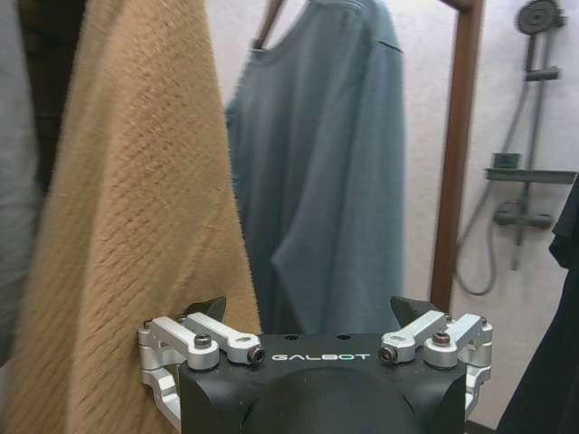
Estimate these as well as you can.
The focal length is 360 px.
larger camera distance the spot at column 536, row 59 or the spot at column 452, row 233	The spot at column 536, row 59
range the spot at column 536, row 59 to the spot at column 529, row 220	41.7 cm
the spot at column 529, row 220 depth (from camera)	92.1 cm
